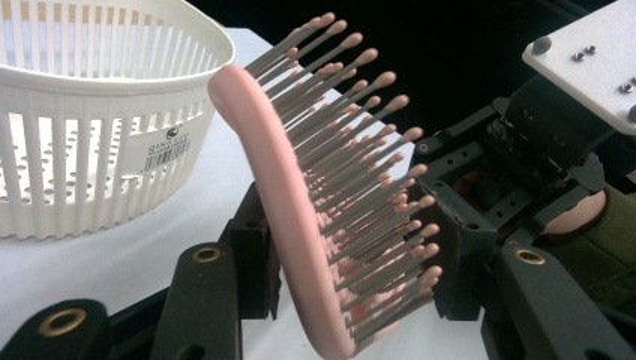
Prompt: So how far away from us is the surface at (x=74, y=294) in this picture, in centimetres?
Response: Around 16 cm

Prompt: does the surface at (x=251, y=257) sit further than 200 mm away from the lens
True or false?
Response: False

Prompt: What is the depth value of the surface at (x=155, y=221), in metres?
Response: Around 0.21 m

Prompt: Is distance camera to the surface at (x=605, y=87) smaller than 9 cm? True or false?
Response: False

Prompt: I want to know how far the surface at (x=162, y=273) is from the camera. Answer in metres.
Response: Around 0.19 m

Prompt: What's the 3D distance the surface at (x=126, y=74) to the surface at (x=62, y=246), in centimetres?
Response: Around 14 cm

